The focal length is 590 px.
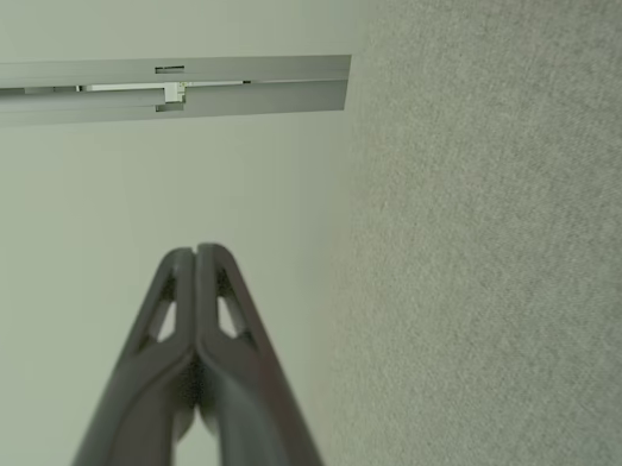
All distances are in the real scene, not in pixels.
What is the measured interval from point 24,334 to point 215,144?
44.7cm

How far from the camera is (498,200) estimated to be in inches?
9.36

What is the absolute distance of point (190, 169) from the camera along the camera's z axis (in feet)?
2.561

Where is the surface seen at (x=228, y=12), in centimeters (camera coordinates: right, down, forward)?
(-9.3, -25.6, 66.9)

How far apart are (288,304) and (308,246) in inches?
4.54

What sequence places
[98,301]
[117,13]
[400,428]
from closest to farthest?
[400,428] → [117,13] → [98,301]

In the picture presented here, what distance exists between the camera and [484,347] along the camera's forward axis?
0.254m

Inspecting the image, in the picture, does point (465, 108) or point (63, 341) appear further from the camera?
point (63, 341)

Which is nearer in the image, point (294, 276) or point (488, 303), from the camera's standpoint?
point (488, 303)

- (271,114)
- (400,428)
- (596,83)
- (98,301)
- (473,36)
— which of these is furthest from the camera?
(98,301)

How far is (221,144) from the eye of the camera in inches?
30.33

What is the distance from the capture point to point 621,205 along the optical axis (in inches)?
7.26

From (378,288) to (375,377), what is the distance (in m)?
0.054

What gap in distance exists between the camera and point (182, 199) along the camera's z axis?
2.636ft

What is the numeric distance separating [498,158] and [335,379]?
26.0 cm

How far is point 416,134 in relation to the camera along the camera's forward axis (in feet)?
0.986

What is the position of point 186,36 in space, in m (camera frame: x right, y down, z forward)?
(-0.145, -0.233, 0.673)

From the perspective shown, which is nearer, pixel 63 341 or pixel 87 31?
pixel 87 31

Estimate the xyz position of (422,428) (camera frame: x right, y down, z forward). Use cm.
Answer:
(5.3, 9.6, 31.1)

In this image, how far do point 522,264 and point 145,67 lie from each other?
567mm

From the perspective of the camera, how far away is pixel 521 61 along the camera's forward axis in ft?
0.725

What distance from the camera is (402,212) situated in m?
0.320
